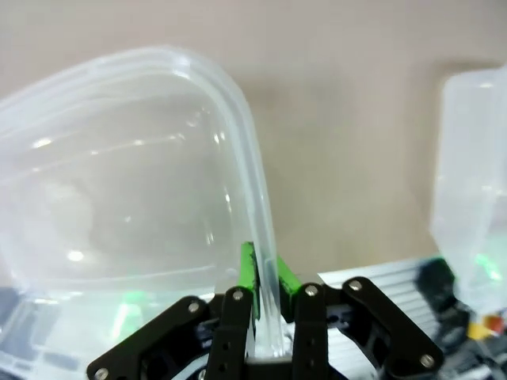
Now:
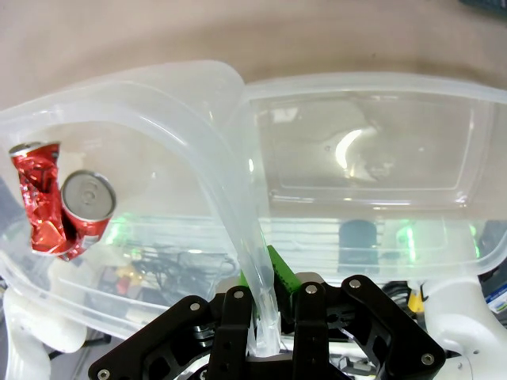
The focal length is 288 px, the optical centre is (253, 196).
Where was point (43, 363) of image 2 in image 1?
out of view
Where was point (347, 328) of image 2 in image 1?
on the gripper
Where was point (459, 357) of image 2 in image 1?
out of view
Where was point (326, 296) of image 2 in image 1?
on the gripper
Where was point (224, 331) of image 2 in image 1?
on the gripper
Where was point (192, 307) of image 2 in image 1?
on the gripper
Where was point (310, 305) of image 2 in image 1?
on the gripper
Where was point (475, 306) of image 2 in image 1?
out of view
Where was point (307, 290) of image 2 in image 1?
on the gripper
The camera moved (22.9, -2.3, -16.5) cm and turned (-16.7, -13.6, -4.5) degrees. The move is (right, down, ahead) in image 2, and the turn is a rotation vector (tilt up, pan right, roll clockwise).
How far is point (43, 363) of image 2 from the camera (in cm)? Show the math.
Match in image 1: out of view, so can't triangulate
Depth by eye ≈ 46.2 cm
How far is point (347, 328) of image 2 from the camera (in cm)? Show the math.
Match in image 1: it moves with the camera, so can't triangulate
Depth by eye ≈ 10.8 cm
